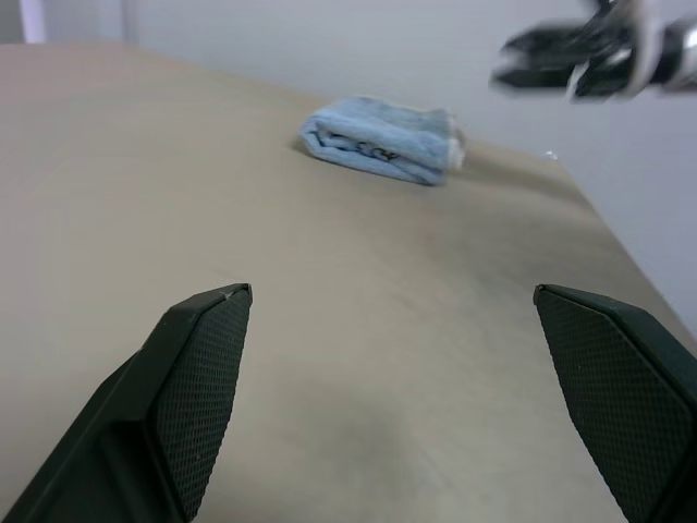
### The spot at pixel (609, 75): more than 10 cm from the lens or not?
Yep

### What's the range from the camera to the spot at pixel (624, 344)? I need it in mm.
The camera is 70 mm from the spot at pixel (624, 344).

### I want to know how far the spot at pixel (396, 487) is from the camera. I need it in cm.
The camera is 14.0 cm from the spot at pixel (396, 487).

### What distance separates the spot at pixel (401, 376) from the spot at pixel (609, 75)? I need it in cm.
It comes to 32.1 cm.

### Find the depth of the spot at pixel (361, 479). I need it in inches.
It's roughly 5.5 in from the lens.

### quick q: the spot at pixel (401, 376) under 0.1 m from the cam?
Nope

